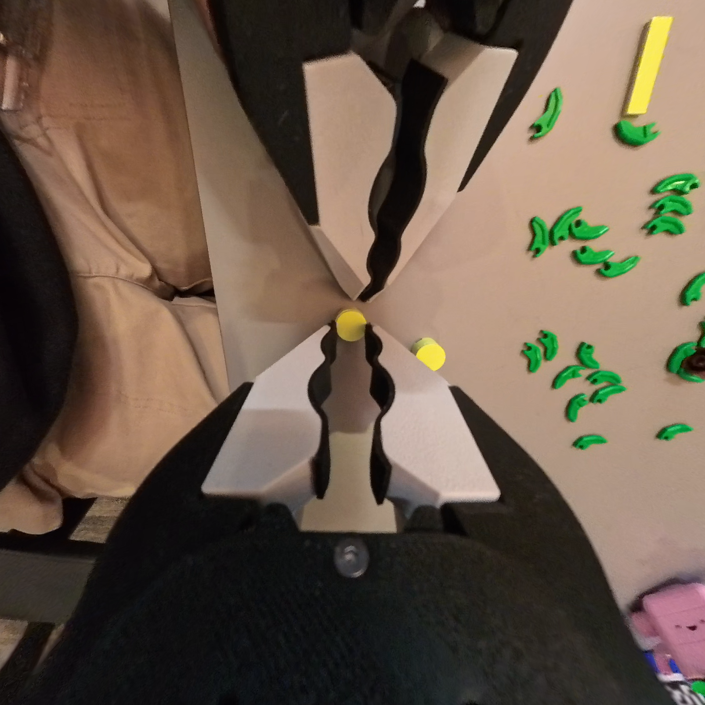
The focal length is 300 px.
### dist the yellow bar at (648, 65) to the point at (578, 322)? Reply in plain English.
Measured point to point, the yellow bar at (648, 65) and the point at (578, 322) are 112 mm apart.

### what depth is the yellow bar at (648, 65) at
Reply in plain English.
The yellow bar at (648, 65) sits 124 mm from the camera.

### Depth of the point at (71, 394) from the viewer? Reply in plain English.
The estimated depth of the point at (71, 394) from the camera is 224 mm.

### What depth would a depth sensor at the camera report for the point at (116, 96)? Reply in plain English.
The point at (116, 96) is at a depth of 178 mm.

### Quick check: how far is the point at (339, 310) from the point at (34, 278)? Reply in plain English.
A string stretched from the point at (339, 310) to the point at (34, 278) would measure 174 mm.

